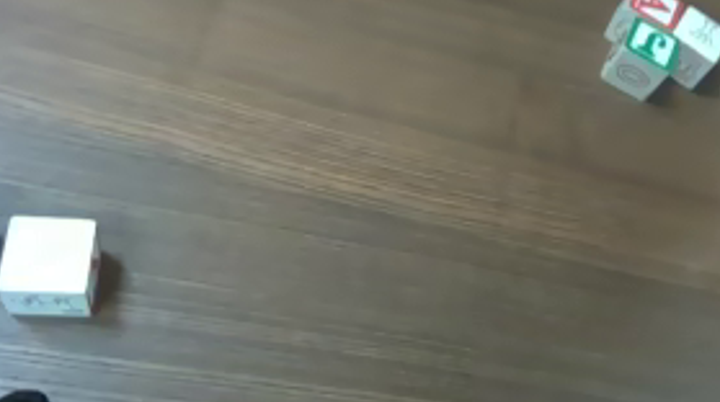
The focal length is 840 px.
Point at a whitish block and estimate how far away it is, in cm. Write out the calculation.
Pixel: (50, 248)
Edge pixels: (49, 217), (49, 315)
Apparent size = 315 - 217 = 98 px
Real size ~ 3.8 cm
Depth = focal length * real size / apparent size = 840 * 3.8 / 98 = 32.6 cm
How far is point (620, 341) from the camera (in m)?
0.400
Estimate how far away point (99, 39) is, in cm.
39.5
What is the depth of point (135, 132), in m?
0.377
